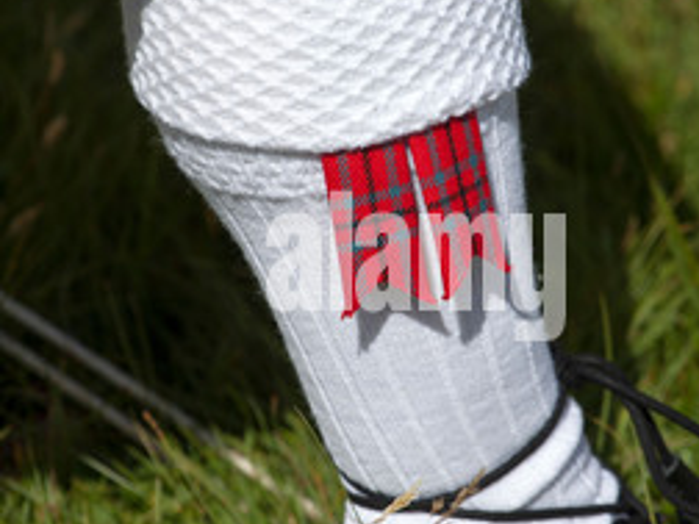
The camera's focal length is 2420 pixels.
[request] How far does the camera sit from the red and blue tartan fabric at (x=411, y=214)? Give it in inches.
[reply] 40.4 in.
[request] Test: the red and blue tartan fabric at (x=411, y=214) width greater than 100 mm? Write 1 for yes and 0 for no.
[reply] 0
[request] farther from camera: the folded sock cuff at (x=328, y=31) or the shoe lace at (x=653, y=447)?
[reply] The shoe lace.
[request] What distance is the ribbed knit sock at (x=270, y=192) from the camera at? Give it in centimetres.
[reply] 103.7 cm.
